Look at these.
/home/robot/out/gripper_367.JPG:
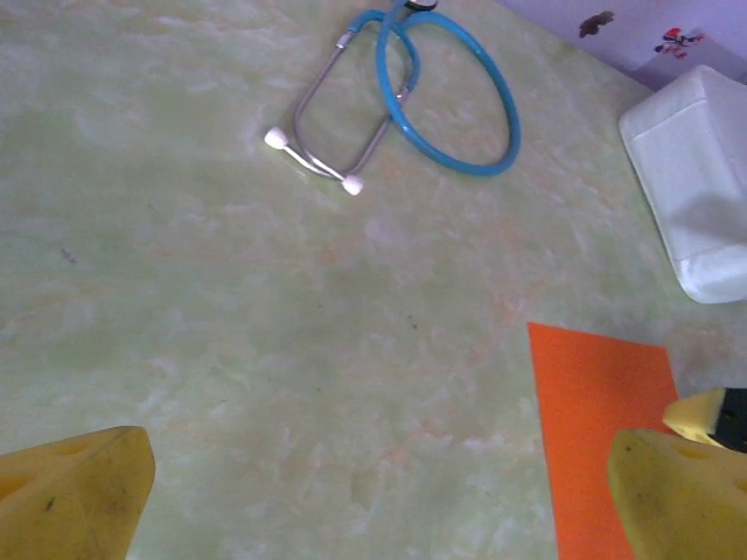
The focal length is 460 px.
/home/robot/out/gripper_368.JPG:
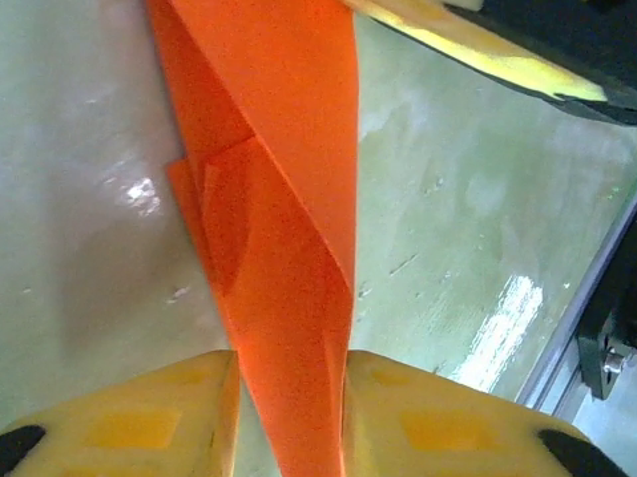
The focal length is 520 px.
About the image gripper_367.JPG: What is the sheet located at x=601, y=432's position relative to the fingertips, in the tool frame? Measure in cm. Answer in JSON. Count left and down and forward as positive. {"left_cm": -17.5, "down_cm": 20.7, "forward_cm": 18.9}
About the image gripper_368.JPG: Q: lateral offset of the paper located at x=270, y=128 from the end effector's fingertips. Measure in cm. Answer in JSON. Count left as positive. {"left_cm": 0.3}
